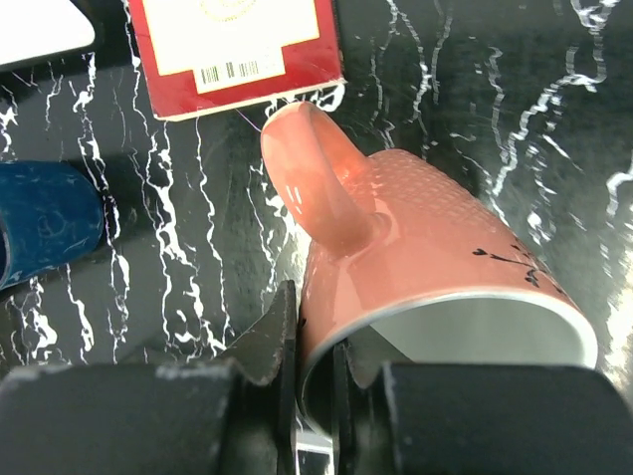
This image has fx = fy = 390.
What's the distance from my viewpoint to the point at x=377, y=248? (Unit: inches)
I'd say 3.8 in.

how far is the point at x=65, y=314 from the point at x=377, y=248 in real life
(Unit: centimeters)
Estimated: 37.7 cm.

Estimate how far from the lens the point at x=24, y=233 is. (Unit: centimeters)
The depth is 25.5 cm.

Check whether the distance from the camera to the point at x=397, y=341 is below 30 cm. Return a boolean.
True

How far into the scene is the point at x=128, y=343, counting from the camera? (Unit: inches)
Estimated at 13.9 in.

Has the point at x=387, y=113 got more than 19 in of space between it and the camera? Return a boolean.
False

